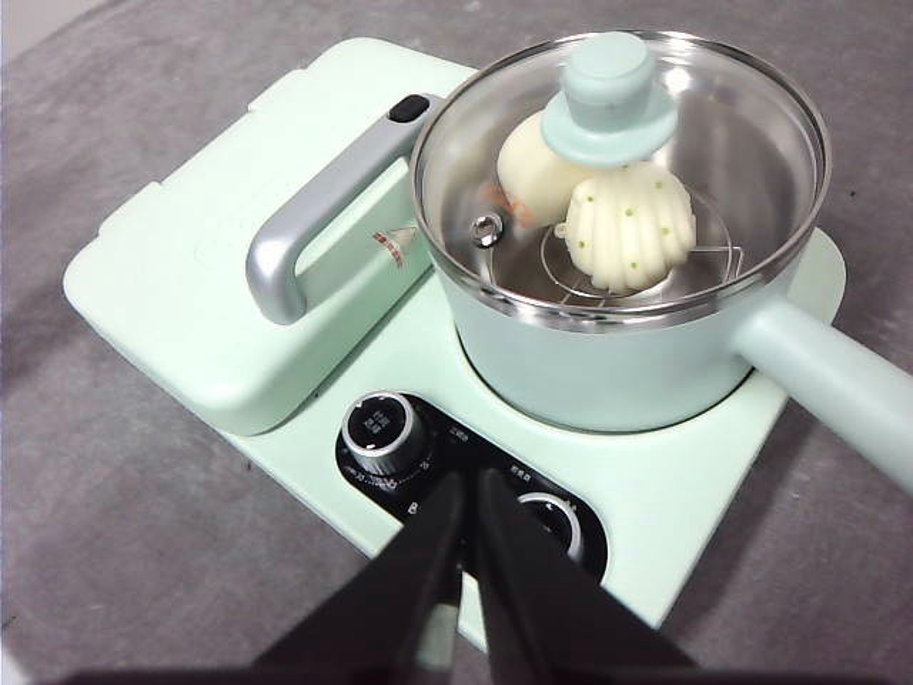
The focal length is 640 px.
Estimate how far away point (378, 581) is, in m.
0.083
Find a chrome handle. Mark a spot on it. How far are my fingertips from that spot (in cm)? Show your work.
Where the fingertips would meet: at (472, 494), depth ≈ 12.3 cm
Chrome handle: at (277, 246), depth ≈ 28.6 cm
Ahead = object depth - fingertip depth = 28.6 - 12.3 = 16.3 cm
Right of the fingertips ≈ -8.5 cm
Down from the fingertips ≈ -7.1 cm
Distance = √(ahead² + right² + down²) = √(16.3² + (-8.5)² + (-7.1)²) = 19.7 cm
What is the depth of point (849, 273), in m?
0.374
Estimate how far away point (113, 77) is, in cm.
64.1
